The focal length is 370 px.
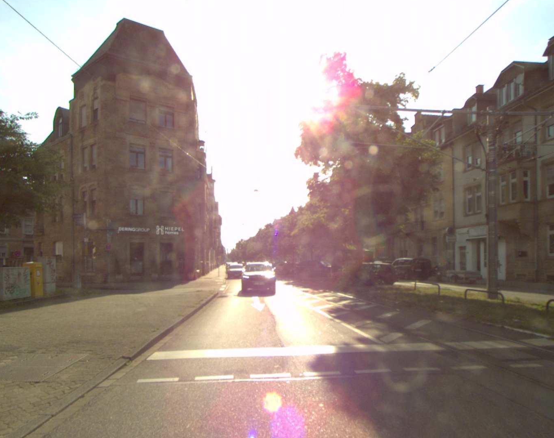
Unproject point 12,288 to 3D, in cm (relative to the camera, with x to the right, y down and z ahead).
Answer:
(-833, 221, 1147)

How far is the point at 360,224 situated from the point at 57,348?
629 inches

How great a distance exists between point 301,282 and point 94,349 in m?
24.2

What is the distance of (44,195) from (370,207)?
1490cm

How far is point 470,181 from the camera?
99.9 feet

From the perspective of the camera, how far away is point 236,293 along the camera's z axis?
1930 cm

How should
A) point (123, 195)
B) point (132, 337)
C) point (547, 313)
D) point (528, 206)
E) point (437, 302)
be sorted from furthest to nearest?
point (123, 195)
point (528, 206)
point (437, 302)
point (547, 313)
point (132, 337)

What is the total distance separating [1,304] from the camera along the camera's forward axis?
10.9 meters

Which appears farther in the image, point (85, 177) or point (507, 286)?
point (85, 177)

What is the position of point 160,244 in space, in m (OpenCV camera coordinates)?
(-9.25, 2.11, 29.25)

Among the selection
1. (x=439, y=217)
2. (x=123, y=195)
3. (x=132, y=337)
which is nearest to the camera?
(x=132, y=337)

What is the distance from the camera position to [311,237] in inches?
1155

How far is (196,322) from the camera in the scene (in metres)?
9.92

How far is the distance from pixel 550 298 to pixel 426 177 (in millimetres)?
7839

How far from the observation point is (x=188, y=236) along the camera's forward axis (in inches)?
1202

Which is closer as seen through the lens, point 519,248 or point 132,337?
point 132,337

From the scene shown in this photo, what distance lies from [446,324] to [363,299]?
6538mm

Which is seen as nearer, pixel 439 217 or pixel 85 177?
pixel 85 177

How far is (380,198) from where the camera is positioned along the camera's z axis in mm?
19581

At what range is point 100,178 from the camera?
92.0 ft

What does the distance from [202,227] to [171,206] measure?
11.9ft

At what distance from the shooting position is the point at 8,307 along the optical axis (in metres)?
10.8

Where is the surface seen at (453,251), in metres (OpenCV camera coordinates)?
(15.17, 2.89, 31.88)
